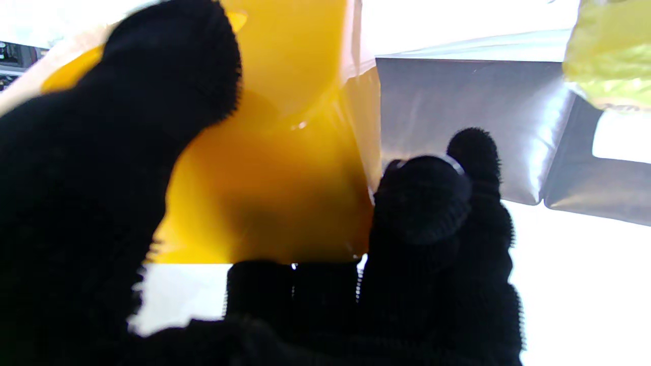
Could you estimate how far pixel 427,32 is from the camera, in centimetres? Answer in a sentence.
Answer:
Looking through the camera, pixel 427,32 is about 29.3 centimetres away.
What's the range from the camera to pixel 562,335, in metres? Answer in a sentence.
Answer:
Looking through the camera, pixel 562,335 is about 0.409 metres away.
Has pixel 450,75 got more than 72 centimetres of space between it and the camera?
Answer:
Nope
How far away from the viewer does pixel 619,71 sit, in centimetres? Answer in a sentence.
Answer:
Pixel 619,71 sits 10.8 centimetres from the camera.
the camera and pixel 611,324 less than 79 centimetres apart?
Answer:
Yep
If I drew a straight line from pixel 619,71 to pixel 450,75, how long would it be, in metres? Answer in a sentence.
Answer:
distance from pixel 619,71 to pixel 450,75 is roughly 0.326 metres
